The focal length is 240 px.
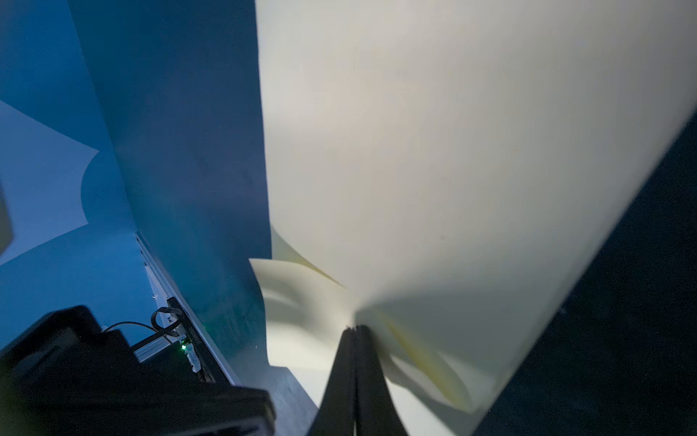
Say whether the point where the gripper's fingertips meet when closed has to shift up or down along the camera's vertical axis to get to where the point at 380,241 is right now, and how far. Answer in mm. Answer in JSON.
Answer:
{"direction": "up", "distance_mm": 40}

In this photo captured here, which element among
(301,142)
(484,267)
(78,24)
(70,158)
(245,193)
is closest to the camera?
(484,267)

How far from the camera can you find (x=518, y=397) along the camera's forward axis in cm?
6.1

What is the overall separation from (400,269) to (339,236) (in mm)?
23

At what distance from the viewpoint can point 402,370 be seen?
0.081 m

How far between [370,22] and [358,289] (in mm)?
72

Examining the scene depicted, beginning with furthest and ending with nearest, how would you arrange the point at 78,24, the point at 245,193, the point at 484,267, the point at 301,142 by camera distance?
the point at 78,24 → the point at 245,193 → the point at 301,142 → the point at 484,267

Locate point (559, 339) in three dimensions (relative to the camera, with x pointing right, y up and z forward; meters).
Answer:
(0.045, -0.027, 0.052)

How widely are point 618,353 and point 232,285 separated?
0.192 m

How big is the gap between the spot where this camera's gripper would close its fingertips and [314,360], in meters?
0.037

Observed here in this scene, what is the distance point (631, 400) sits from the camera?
0.047 metres

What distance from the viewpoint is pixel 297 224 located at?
0.323ft

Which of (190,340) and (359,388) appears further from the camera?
(190,340)

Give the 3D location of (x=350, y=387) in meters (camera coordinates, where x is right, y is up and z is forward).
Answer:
(0.000, -0.045, 0.065)

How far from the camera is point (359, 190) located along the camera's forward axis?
0.230 feet

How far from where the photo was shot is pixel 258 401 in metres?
0.082

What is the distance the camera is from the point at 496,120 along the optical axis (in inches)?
1.76

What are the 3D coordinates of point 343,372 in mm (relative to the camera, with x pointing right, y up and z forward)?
(-2, -45, 69)

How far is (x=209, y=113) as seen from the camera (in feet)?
0.406

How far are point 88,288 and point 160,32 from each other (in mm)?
585

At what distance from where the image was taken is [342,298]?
3.65 inches

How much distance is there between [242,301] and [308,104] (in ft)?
0.501

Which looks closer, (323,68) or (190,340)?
(323,68)

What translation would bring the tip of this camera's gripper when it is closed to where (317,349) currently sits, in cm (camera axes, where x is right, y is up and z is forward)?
(-1.5, -1.4, 2.1)

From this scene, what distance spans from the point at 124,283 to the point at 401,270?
0.685m

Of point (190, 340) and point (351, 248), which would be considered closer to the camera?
point (351, 248)

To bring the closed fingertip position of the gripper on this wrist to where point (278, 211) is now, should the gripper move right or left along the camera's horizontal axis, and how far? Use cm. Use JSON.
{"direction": "left", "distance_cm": 3.0}
